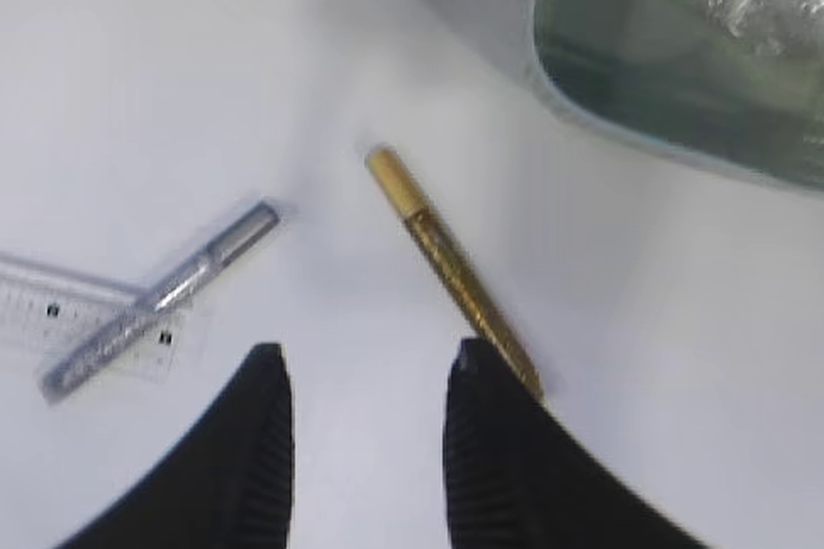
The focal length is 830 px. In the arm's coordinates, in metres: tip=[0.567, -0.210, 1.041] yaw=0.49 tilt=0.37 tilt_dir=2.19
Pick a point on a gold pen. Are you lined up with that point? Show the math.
Gold pen: at (448, 266)
Going straight down, the gripper lands at: (382, 217)
Offset right in the picture ≈ 0.029 m
Offset up in the picture ≈ -0.021 m
Picture right, in the arm's axes = (cos(yaw), sin(yaw)) = (cos(0.49), sin(0.49)) = (0.882, 0.471)
Picture up, in the arm's axes = (-sin(yaw), cos(yaw)) = (-0.471, 0.882)
Move = offset right × picture right + offset up × picture up = 0.029 × (0.882, 0.471) + (-0.021) × (-0.471, 0.882) = (0.035, -0.005) m
New position = tip + move = (0.567, -0.210) + (0.035, -0.005) = (0.602, -0.215) m
Length of the move = √(0.035² + (-0.005)²) = 0.035 m
Lined up (within 0.02 m)? 0.035 ≥ 0.02, so no
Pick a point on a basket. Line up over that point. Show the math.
Basket: at (709, 0)
Going straight down, the gripper lands at: (382, 217)
Offset right in the picture ≈ 0.141 m
Offset up in the picture ≈ 0.095 m
Picture right, in the arm's axes = (cos(yaw), sin(yaw)) = (cos(0.49), sin(0.49)) = (0.882, 0.471)
Picture up, in the arm's axes = (-sin(yaw), cos(yaw)) = (-0.471, 0.882)
Move = offset right × picture right + offset up × picture up = 0.141 × (0.882, 0.471) + 0.095 × (-0.471, 0.882) = (0.080, 0.150) m
New position = tip + move = (0.567, -0.210) + (0.080, 0.150) = (0.647, -0.060) m
Length of the move = √(0.080² + 0.150²) = 0.170 m
Lined up before the move (within 0.02 m)? 0.170 ≥ 0.02, so no
